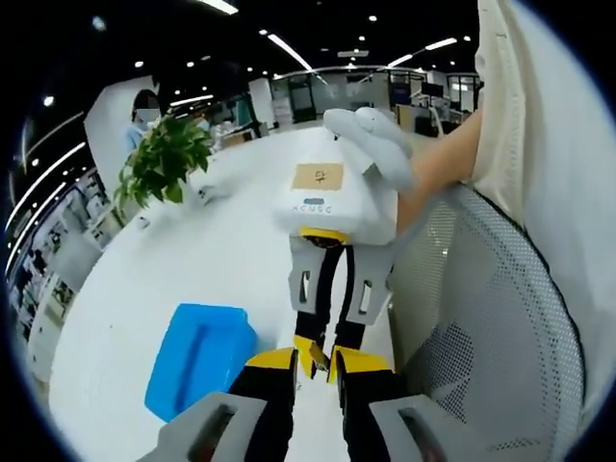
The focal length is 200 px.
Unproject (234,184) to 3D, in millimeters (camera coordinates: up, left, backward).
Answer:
(249, 320, -690)

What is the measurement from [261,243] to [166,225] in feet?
1.503

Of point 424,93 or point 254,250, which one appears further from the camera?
point 424,93

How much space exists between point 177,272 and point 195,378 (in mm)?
258

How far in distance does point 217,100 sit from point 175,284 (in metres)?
5.163

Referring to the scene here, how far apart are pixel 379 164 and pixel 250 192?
58.9 centimetres

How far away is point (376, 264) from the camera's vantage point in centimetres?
14.3

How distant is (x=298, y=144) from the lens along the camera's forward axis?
100.2 centimetres

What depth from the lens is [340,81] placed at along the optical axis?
3.644 meters

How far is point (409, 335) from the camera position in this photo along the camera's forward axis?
24.7cm

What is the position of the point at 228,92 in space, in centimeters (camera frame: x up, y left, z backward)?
(360.2, 207.7, -325.2)

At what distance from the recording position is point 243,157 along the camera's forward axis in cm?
101.8

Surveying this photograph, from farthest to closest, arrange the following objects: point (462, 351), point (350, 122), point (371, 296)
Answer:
point (462, 351) → point (371, 296) → point (350, 122)

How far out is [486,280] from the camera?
158mm

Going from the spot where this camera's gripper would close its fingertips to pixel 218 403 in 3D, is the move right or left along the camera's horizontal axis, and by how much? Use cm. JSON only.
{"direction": "left", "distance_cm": 3.8}

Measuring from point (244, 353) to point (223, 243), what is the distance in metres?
0.283

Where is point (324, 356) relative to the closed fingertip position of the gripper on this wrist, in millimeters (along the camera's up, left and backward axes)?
(-38, -1, -53)

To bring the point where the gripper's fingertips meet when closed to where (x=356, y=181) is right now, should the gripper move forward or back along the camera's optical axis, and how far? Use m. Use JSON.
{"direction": "back", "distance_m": 0.028}

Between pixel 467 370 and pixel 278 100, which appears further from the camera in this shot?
pixel 278 100

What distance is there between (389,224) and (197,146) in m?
0.633

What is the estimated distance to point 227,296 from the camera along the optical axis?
12.13 inches

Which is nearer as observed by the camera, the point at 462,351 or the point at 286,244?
the point at 462,351

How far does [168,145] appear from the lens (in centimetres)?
40.3

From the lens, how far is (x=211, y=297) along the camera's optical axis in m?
0.309

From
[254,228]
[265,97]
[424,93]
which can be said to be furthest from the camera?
[265,97]

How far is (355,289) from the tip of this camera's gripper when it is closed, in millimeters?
49

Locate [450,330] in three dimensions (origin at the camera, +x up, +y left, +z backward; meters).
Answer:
(-0.098, -0.161, -0.197)
